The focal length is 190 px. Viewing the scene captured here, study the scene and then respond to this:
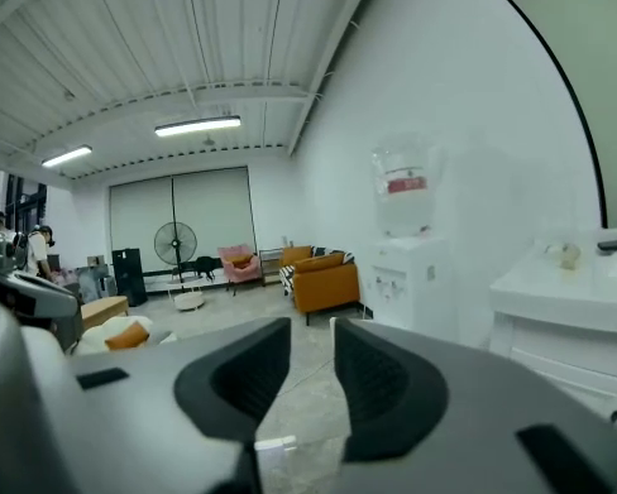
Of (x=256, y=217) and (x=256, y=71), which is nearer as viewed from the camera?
(x=256, y=71)

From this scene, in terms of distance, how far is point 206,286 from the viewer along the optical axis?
3.740m

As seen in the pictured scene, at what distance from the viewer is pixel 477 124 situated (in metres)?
0.565

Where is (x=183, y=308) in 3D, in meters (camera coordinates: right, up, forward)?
(-1.865, -0.971, 2.576)

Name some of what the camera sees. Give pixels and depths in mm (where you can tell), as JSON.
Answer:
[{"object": "white table", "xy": [589, 272]}, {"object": "grey floor", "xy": [306, 401], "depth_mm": 967}, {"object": "orange sofa", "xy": [326, 277], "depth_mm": 1935}, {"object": "white water dispenser", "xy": [406, 264]}]

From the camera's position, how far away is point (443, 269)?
2.459 ft

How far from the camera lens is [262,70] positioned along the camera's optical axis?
5.566 feet

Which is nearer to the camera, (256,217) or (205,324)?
(205,324)

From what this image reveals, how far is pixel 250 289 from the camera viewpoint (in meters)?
3.529

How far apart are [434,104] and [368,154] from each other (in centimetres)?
72.5

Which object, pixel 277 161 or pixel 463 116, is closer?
pixel 463 116

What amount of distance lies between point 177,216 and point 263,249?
2060 mm

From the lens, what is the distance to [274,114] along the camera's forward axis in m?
2.678

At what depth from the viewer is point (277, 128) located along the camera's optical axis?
3137 millimetres

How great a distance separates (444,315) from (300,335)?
1304 mm

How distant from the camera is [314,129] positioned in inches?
101.40

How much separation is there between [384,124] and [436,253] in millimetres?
1015

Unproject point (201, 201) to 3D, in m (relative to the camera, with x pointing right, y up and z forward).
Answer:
(-2.343, 0.950, 3.784)
